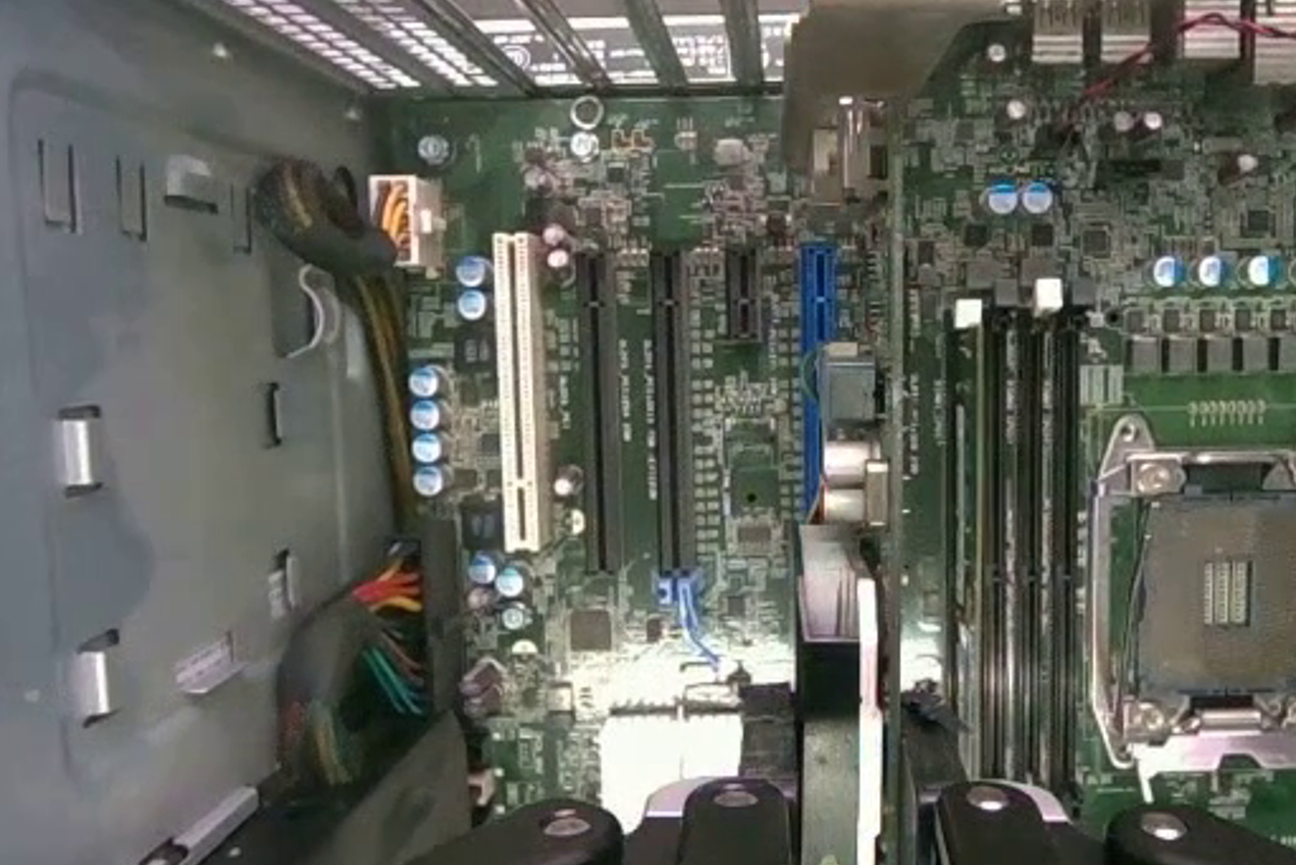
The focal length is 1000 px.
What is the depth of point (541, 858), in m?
0.093
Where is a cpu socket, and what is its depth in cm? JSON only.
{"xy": [1223, 549], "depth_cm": 28.3}
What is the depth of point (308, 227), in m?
0.213
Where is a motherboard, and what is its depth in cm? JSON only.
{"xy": [1172, 333], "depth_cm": 27.9}
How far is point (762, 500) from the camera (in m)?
0.282
